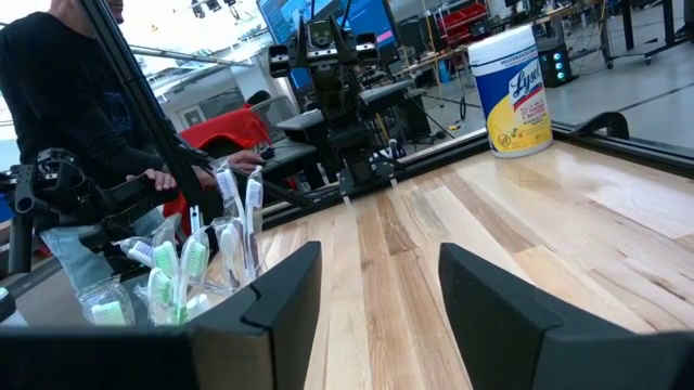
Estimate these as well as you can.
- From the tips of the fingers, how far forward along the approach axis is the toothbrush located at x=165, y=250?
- Counting only the direction the gripper points, the toothbrush located at x=165, y=250 is ahead of the jaw tips by 16.9 centimeters.
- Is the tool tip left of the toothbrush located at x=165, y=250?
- Nope
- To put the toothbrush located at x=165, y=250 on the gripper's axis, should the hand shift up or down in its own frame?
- To aim directly at the toothbrush located at x=165, y=250, the end effector must shift, in its own frame, down.
